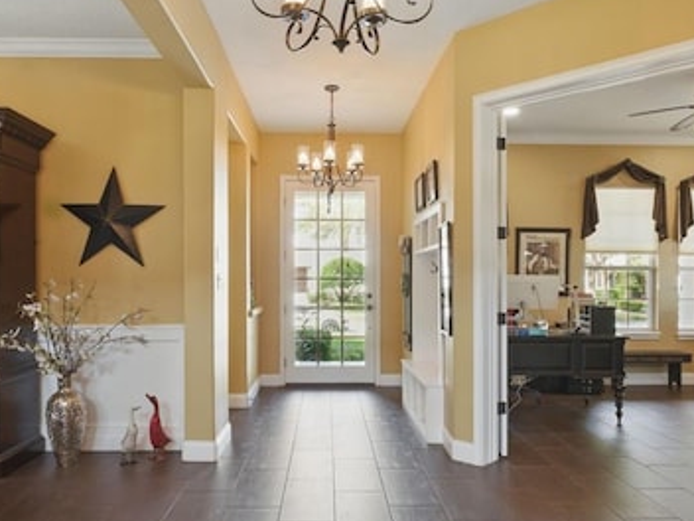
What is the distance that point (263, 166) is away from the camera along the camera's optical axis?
6625 mm

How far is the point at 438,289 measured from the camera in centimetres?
501

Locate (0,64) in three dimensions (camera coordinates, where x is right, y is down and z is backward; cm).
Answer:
(-256, -144, -410)

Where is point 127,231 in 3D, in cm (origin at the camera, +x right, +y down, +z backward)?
(-164, -21, -412)

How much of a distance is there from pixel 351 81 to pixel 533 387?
380 centimetres

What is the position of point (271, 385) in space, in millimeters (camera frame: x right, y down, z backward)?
(-889, 1464, -6427)

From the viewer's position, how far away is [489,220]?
3.92 metres

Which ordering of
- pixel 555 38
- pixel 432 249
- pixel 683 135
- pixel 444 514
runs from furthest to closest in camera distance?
pixel 683 135 → pixel 432 249 → pixel 555 38 → pixel 444 514

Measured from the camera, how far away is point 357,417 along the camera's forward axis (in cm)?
507

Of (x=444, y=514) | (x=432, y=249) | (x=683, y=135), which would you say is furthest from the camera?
(x=683, y=135)

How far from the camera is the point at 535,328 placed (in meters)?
5.19

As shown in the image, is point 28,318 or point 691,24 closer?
point 691,24

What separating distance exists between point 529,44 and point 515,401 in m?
3.30

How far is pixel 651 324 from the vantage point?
680 centimetres

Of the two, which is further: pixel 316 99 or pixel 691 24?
pixel 316 99

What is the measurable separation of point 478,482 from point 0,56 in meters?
4.50

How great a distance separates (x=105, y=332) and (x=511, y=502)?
118 inches

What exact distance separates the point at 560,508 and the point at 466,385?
39.8 inches

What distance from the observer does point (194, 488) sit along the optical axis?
3.37 meters

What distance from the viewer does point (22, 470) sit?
365cm

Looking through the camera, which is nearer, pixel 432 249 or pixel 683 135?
pixel 432 249

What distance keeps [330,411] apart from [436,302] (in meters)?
1.45

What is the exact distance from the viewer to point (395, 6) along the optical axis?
364cm
